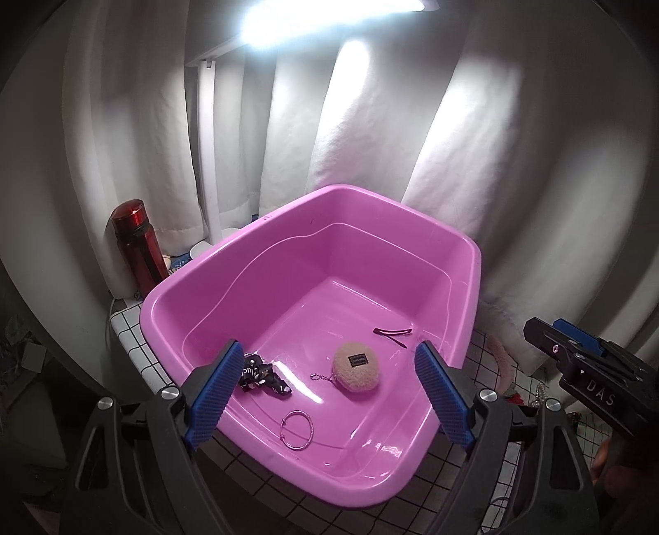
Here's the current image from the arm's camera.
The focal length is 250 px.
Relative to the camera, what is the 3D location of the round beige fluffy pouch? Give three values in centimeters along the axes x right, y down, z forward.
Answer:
(3.3, 12.4, 31.7)
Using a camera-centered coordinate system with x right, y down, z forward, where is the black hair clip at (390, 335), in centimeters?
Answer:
(10.1, 10.2, 41.4)
